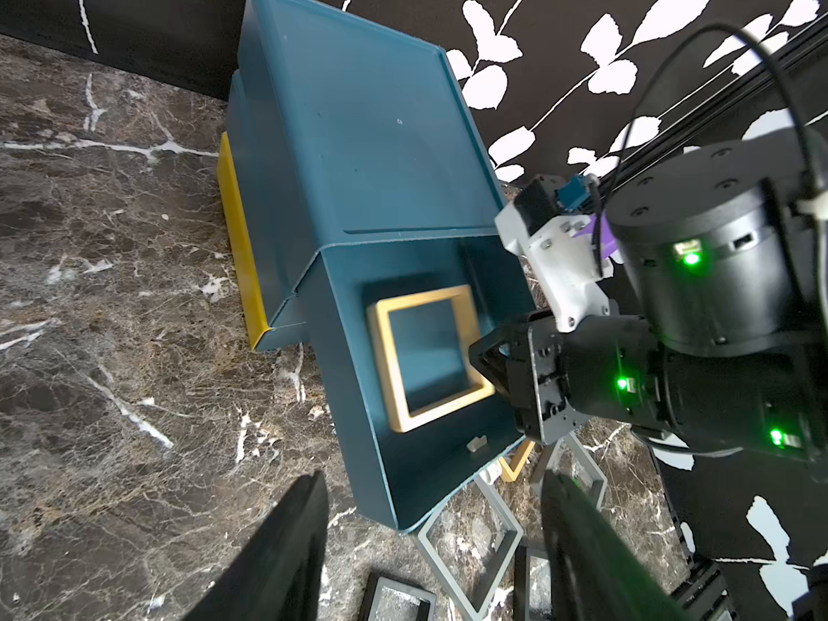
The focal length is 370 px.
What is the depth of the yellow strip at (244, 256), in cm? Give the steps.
Real size ≈ 19.5 cm
Edges: (221, 140), (260, 338)
Apparent size = sqrt((260 - 221)^2 + (338 - 140)^2) = 202 px
Depth = focal length * real size / apparent size = 370 * 19.5 / 202 = 35.7 cm
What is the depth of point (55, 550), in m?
0.259
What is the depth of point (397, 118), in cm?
29.5
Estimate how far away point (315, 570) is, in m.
0.075
